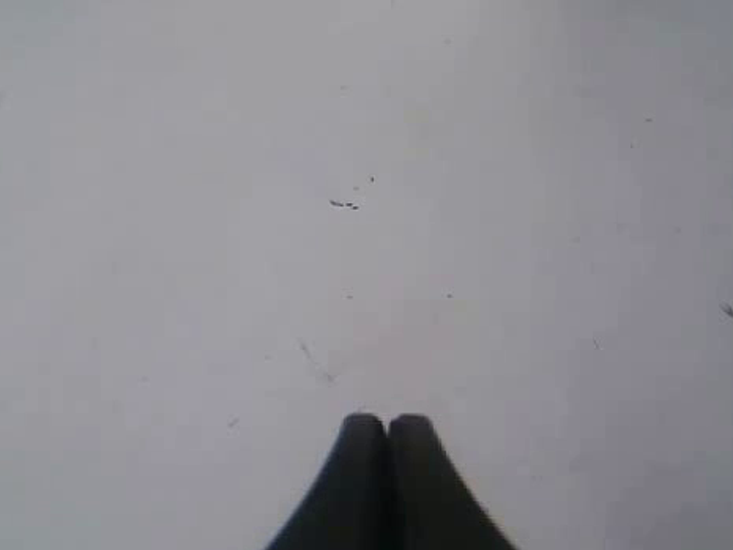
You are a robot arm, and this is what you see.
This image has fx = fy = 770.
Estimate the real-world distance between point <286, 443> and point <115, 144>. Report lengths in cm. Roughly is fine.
20

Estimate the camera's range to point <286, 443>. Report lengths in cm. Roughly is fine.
25

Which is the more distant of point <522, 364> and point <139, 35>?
point <139, 35>

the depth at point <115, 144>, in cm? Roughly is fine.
38

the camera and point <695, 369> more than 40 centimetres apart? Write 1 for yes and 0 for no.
0

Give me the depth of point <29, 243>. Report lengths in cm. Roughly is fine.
35

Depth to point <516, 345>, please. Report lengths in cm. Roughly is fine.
25

